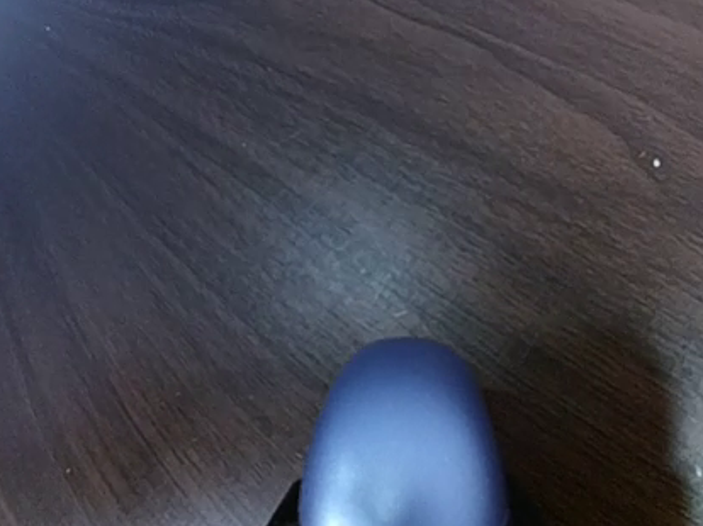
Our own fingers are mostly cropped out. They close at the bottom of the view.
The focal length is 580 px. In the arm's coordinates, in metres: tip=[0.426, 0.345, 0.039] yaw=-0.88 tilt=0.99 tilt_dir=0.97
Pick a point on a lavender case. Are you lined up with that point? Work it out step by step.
Lavender case: pixel (401, 464)
Where the gripper would land if it went straight down: (400, 504)
Offset right in the picture ~ 0.011 m
Offset up in the picture ~ 0.006 m
Picture right, in the arm's axes = (cos(yaw), sin(yaw)) = (cos(-0.88), sin(-0.88)) = (0.637, -0.771)
Picture up, in the arm's axes = (-sin(yaw), cos(yaw)) = (0.771, 0.637)
Move = offset right * picture right + offset up * picture up = 0.011 * (0.637, -0.771) + 0.006 * (0.771, 0.637) = (0.012, -0.005) m
Target = tip + move = (0.426, 0.345) + (0.012, -0.005) = (0.438, 0.340) m
Distance to move = sqrt(0.012**2 + (-0.005)**2) = 0.013 m
Lined up (within 0.02 m)? 0.013 < 0.02, so yes
